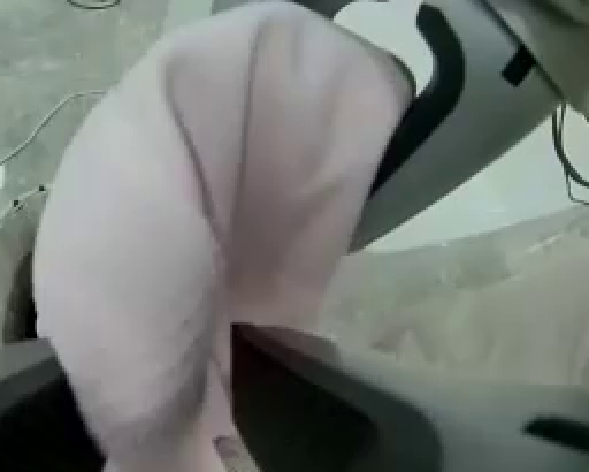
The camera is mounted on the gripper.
Question: The surface at <1, 185> vs the surface at <93, 17>: is the first one nearer the camera?
Answer: yes

Question: need distance the surface at <28, 67> to the surface at <1, 185>
In m, please. Roughly is fine.
Answer: roughly 0.45 m

Question: how far away is the surface at <100, 47> from the surface at <51, 116>
In m, please. Roughly is fine.
Answer: roughly 0.37 m

Question: So how much further back is the surface at <100, 47> than the surface at <51, 116>, then, in m? Roughly is fine.
Answer: roughly 0.17 m

Question: Distance of the surface at <65, 51> relative to the surface at <21, 109>, in m? Roughly is fine.
Answer: roughly 0.30 m

Question: Quick one: depth of the surface at <28, 67>, in m? Roughly is fine.
Answer: roughly 0.79 m

Question: How far into the scene is the surface at <21, 109>, counting from the camera, in m? Roughly is fine.
Answer: roughly 0.74 m

